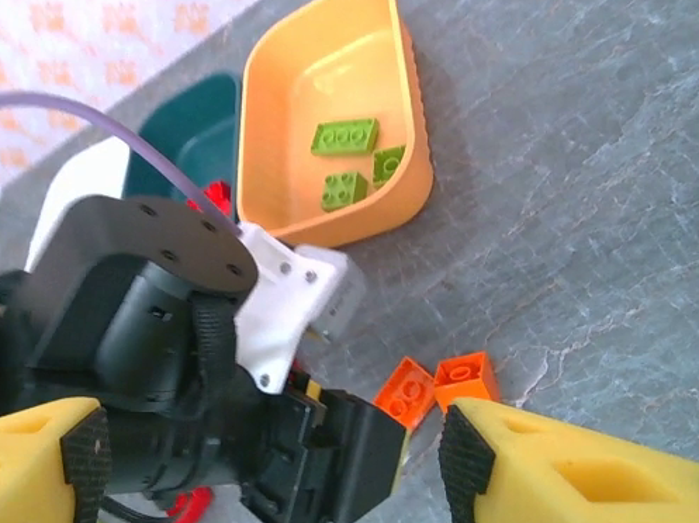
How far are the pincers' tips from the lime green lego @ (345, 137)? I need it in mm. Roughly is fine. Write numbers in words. Four hundred twenty-six millimetres
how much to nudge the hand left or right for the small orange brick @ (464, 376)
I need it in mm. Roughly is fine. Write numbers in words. Right one hundred nineteen millimetres
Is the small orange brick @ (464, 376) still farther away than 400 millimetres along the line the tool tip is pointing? Nope
